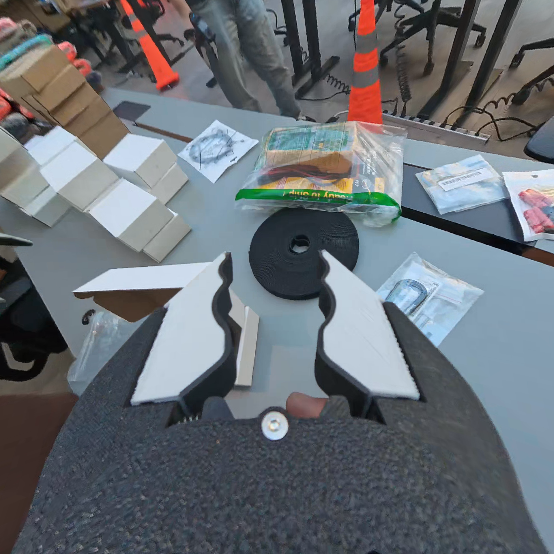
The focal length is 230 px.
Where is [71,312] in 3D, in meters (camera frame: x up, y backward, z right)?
(-0.081, -0.527, -0.467)

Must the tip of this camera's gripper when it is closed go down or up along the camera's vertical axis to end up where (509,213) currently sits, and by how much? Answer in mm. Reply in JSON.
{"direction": "up", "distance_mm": 80}

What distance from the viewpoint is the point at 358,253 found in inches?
14.46

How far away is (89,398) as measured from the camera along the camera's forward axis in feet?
0.198

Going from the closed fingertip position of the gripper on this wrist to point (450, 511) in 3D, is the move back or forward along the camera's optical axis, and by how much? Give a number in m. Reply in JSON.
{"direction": "back", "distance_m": 0.113}

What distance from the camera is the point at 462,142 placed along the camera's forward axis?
1324 mm

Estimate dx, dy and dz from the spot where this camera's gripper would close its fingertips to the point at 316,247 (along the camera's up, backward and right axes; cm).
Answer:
(3.5, -23.4, 6.6)

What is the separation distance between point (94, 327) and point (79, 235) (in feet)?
1.152

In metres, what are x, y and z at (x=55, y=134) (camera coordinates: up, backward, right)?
(0.367, -0.599, -0.571)

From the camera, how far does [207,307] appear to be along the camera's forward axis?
0.091 m

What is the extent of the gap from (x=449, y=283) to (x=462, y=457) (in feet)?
1.112

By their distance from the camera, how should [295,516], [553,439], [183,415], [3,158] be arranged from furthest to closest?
[3,158], [553,439], [183,415], [295,516]

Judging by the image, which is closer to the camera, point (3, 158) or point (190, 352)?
point (190, 352)

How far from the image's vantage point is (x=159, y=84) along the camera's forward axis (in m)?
2.822

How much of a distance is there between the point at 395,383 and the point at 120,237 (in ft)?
1.626

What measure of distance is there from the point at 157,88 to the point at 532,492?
4.202 meters

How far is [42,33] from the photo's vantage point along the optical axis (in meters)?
4.193

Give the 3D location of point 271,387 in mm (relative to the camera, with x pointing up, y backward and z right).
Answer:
(-157, -329, -8)

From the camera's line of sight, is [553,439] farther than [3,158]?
No

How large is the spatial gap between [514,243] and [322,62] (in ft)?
8.674

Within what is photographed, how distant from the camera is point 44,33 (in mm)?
4320

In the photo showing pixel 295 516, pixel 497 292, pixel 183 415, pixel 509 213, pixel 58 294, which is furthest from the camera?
pixel 58 294

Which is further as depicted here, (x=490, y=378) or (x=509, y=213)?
(x=509, y=213)

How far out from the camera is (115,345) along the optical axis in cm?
43.4

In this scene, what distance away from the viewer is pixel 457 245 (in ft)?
1.129

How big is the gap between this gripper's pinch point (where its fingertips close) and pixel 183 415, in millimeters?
107

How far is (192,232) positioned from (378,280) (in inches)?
15.86
